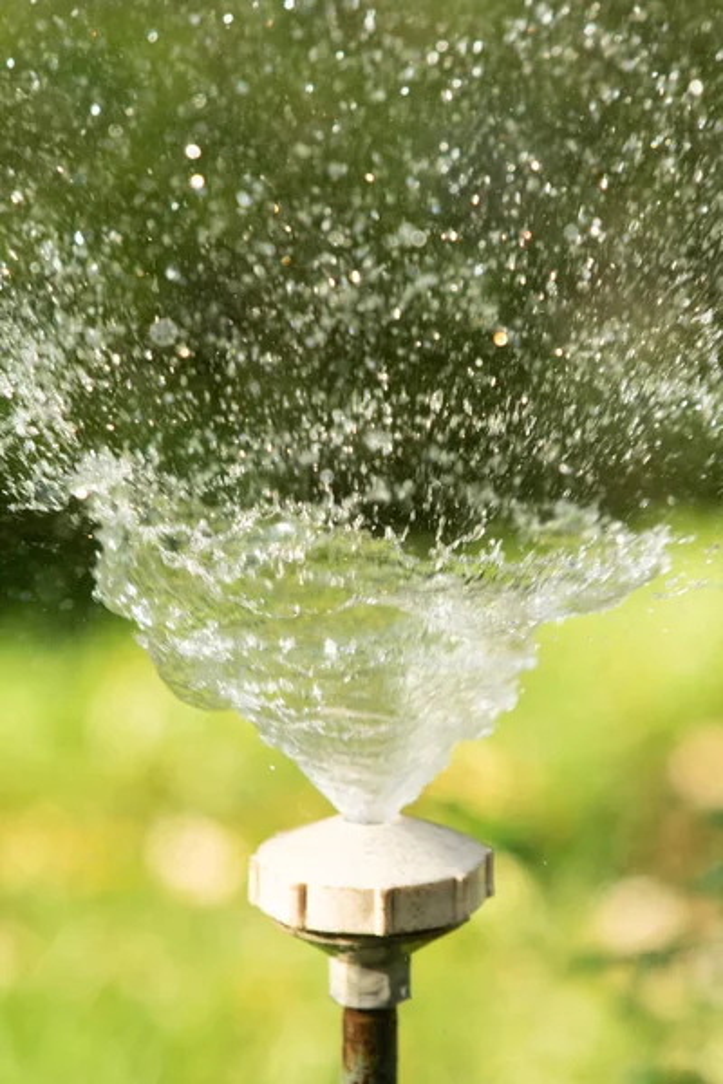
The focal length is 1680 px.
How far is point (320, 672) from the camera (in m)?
0.433
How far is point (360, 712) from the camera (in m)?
0.414
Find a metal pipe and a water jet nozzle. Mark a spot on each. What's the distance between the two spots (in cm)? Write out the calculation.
Metal pipe: pixel (369, 1046), depth ≈ 38.5 cm
Water jet nozzle: pixel (371, 913), depth ≈ 36.4 cm
Difference across the image ≈ 3.5 cm
Depth difference = 38.5 - 36.4 = 2.1 cm
Total distance = sqrt(difference across the image^2 + depth difference^2) = sqrt(3.5^2 + 2.1^2) = 4.1 cm
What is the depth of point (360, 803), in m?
0.404
